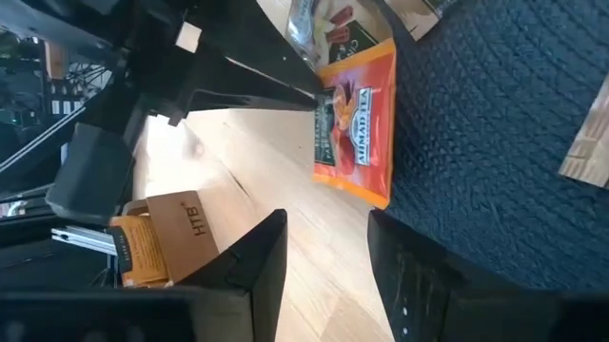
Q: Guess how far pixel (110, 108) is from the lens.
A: 11.8 cm
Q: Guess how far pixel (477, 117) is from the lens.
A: 12.0 cm
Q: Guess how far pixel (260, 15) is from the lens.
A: 15.0 cm
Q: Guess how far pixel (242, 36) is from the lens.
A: 14.7 cm
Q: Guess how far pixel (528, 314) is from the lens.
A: 4.2 cm
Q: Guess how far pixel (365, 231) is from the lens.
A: 16.6 cm
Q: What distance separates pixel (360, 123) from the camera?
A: 15.2 cm
